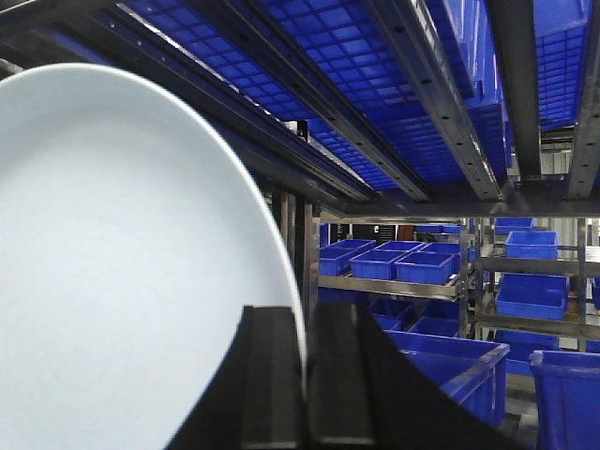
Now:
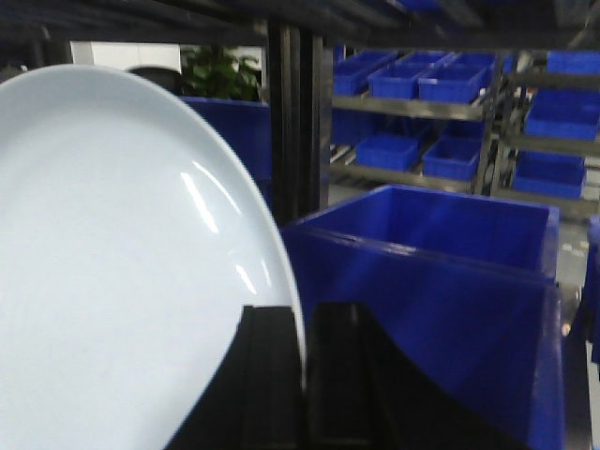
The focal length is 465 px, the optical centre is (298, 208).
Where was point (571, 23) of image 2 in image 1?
[489, 197]
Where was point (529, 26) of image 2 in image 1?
[462, 203]
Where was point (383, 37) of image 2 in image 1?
[359, 210]
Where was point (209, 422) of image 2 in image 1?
on the gripper
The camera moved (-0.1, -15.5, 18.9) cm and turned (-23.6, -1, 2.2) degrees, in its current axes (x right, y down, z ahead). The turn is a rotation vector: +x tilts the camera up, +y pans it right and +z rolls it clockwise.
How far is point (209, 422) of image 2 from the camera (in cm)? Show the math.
In image 1: it moves with the camera, so can't triangulate
Depth by eye ≈ 7.5 cm
